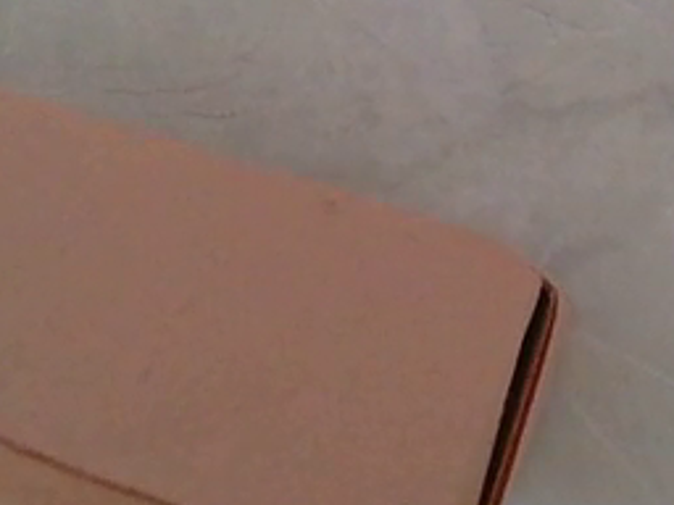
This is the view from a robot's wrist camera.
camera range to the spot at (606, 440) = 20cm
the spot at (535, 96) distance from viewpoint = 20cm
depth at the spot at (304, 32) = 21cm
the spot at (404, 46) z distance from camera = 21cm
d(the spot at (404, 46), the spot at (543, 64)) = 3cm
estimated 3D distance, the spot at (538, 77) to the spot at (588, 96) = 1cm
